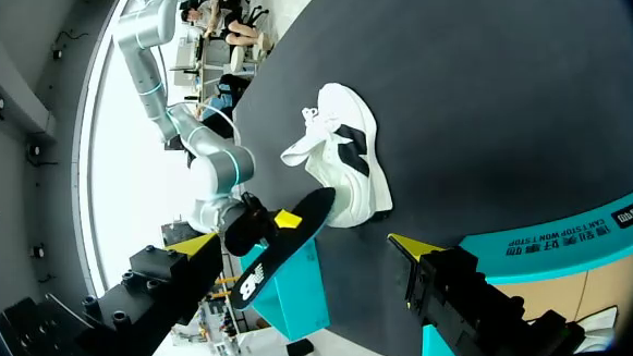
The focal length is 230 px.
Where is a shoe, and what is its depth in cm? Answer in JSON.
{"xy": [336, 146], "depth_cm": 39.1}
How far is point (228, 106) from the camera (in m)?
2.312
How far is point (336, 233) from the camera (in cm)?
53.3
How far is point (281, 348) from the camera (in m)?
2.231
